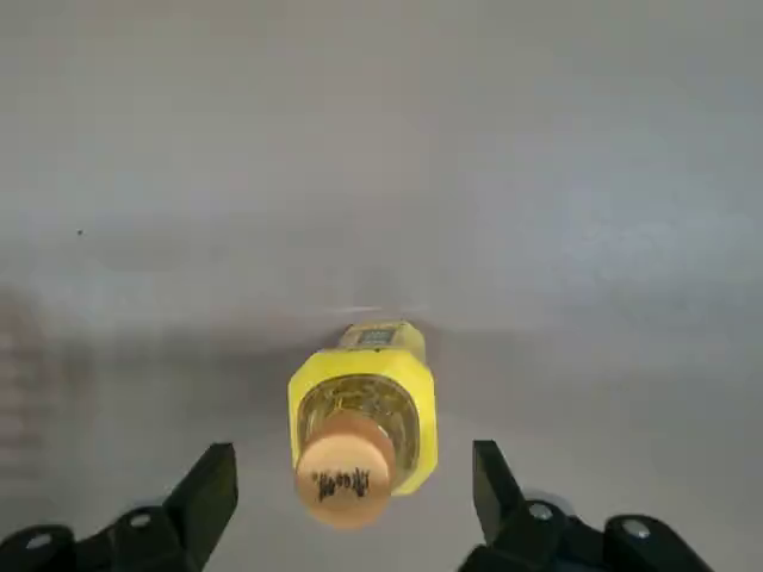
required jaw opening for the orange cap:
1.1 inches
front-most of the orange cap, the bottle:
the orange cap
